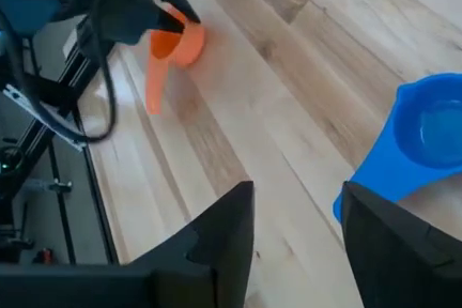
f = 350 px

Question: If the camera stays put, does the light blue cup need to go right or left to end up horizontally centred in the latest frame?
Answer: left

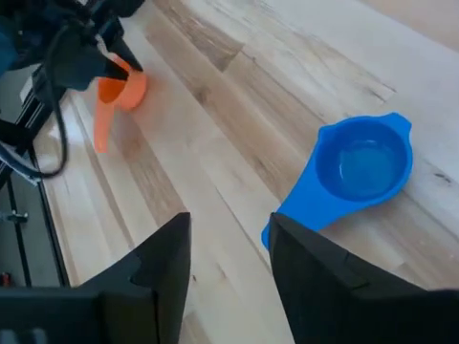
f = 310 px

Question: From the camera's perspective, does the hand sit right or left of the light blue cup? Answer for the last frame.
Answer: left

